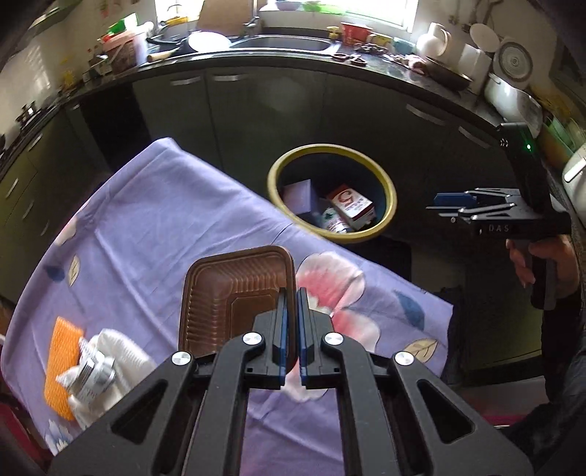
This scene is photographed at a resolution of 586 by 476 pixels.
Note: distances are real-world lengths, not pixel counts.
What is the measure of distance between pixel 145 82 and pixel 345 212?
904 mm

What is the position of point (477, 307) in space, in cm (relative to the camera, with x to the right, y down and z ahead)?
(99.6, 36.0, 86.1)

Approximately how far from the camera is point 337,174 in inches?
18.69

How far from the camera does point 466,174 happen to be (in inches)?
23.18

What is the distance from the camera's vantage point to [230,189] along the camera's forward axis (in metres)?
0.301

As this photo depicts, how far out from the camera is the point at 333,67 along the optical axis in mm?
470

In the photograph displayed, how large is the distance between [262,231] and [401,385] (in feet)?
0.771

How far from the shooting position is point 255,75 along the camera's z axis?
1.777 ft

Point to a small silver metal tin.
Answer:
[93, 377]

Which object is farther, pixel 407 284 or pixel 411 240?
pixel 411 240

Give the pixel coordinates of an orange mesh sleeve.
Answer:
(60,352)

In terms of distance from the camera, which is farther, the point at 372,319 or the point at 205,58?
the point at 205,58

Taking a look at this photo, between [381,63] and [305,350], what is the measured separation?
809 mm

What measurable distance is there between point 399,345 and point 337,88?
0.630 meters

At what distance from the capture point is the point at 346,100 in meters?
0.549

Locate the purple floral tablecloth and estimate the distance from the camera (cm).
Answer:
(154,220), 27.2 cm

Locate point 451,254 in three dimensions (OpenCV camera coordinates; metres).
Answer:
(0.880, 0.081, 1.010)

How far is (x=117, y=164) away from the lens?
3.670 feet

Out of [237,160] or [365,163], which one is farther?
[237,160]

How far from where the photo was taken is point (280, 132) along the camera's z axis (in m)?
0.715
